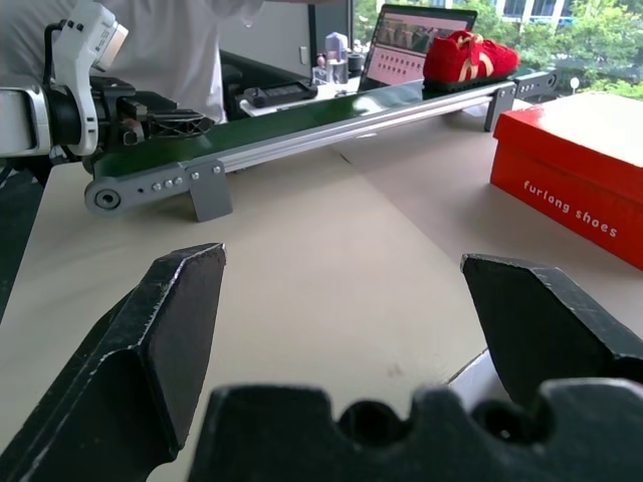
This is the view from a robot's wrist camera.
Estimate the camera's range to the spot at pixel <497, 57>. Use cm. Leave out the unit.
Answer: 48.0
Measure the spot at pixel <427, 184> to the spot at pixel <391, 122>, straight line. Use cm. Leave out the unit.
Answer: 8.2
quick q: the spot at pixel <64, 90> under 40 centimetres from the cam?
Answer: Yes
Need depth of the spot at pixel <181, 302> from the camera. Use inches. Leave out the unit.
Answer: 2.8
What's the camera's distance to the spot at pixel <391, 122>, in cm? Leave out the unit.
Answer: 44.0
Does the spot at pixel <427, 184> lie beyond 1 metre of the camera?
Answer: No
